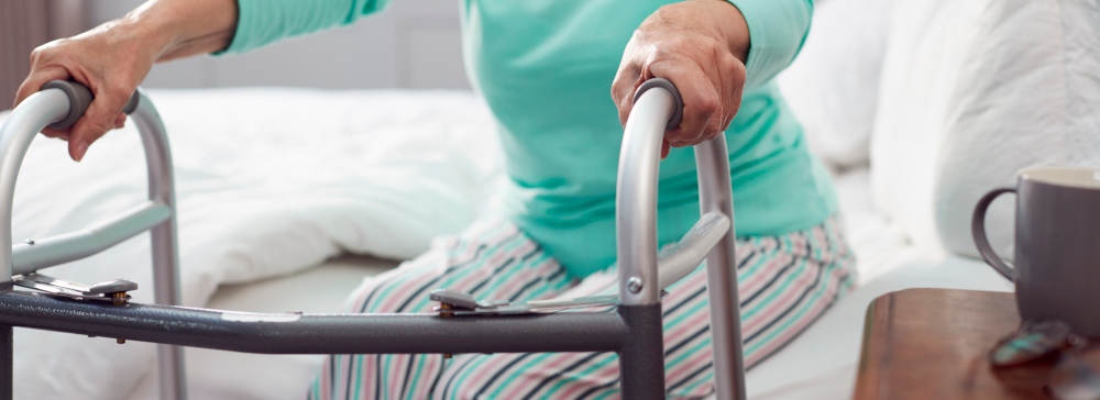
range to the mug handle @ x=981, y=234 (cm) = 82.8
the mug handle @ x=981, y=234 real-world length (cm) = 6.9
width of the black rubber grip @ x=80, y=101 in scene (cm) = 3.8
est. distance the black rubber grip @ x=80, y=101 to the mug handle @ x=981, y=234 (cm) = 81.0
